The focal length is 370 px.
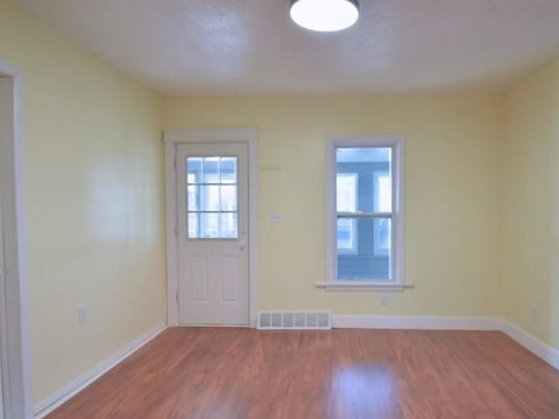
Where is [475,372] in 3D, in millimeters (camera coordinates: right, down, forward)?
(1526, 1265, 2631)

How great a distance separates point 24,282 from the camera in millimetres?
2305

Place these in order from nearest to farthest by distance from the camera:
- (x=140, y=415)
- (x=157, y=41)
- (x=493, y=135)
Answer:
(x=140, y=415), (x=157, y=41), (x=493, y=135)

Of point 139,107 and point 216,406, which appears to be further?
point 139,107

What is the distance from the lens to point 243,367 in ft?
9.52

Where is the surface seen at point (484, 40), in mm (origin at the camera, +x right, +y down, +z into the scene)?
(1443, -1179, 2515)

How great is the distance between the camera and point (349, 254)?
3949mm

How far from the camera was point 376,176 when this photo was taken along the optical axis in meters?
3.91

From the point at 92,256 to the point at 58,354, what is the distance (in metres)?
0.71

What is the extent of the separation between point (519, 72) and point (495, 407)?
8.90 ft

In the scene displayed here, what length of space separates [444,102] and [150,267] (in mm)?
3426

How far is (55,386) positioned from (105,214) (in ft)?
4.17

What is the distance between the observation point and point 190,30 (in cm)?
258

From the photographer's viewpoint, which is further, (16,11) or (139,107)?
(139,107)

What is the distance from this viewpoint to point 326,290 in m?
3.85

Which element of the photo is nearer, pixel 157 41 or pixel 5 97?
pixel 5 97

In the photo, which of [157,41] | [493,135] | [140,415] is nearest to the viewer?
[140,415]

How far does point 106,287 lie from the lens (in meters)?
3.06

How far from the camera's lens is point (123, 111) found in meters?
3.40

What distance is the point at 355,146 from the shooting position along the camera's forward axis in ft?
12.7

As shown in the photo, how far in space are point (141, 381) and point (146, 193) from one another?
1.76m

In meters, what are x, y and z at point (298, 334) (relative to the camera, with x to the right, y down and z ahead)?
(0.20, 1.28, 3.65)

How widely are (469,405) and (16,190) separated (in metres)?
3.05
